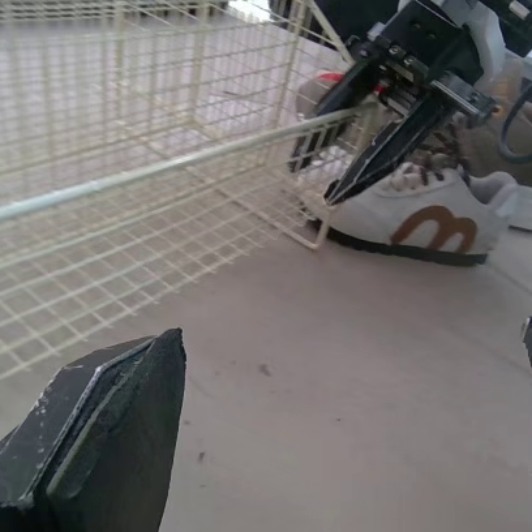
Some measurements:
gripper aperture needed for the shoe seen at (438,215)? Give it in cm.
6.7 cm.

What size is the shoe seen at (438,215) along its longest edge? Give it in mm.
127 mm.

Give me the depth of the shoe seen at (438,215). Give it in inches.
14.3 in.

